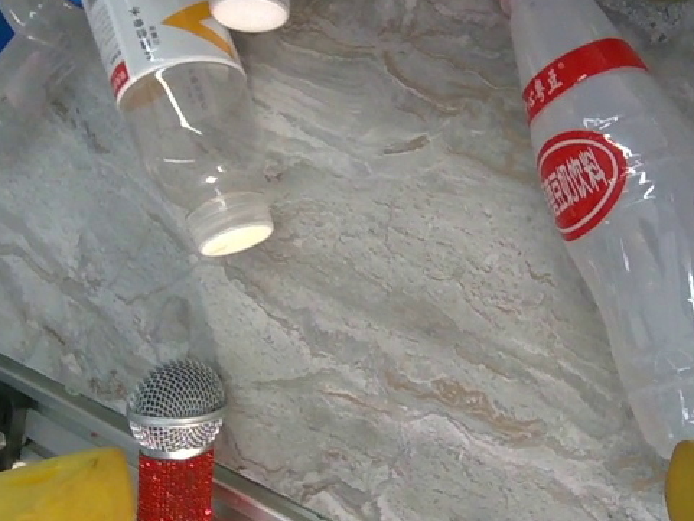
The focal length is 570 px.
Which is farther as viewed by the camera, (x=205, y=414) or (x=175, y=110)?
(x=205, y=414)

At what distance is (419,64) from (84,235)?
10.34 inches

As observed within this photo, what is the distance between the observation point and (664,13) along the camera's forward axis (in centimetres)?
21.5

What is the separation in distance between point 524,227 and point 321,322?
0.12 m

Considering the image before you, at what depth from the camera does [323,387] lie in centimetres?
29.8

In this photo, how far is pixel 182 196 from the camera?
0.28 m

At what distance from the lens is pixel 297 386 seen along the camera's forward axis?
30.7 cm

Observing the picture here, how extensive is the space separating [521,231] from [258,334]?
0.16 metres

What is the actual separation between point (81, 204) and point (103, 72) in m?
0.09

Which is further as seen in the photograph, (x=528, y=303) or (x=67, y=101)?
(x=67, y=101)

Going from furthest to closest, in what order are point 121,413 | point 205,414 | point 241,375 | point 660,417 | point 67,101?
point 67,101
point 121,413
point 241,375
point 205,414
point 660,417

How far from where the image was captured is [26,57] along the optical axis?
370 millimetres

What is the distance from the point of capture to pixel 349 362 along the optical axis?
11.42 inches

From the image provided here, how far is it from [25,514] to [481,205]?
0.708ft

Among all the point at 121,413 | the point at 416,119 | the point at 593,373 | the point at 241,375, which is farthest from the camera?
the point at 121,413

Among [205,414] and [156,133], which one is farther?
[205,414]

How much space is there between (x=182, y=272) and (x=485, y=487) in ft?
0.70

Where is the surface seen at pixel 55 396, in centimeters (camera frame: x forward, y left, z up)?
(41.7, 20.7, -9.7)

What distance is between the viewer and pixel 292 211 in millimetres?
310

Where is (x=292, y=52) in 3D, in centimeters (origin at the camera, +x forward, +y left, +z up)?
(31.1, 3.0, 11.4)

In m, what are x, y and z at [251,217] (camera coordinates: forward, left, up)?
(0.278, 0.046, 0.021)

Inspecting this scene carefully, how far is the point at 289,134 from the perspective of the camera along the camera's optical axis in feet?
1.02

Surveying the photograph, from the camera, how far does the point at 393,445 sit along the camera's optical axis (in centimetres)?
27.7
